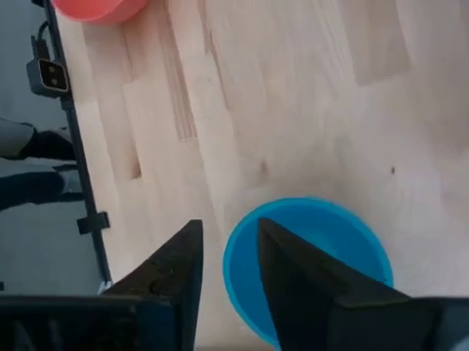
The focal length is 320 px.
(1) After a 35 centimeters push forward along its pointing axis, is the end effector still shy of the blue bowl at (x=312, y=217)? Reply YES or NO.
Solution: NO
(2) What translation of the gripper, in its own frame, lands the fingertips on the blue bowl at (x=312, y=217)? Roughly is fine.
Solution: You'd move 10 centimeters to the right, 9 centimeters down and 19 centimeters forward.
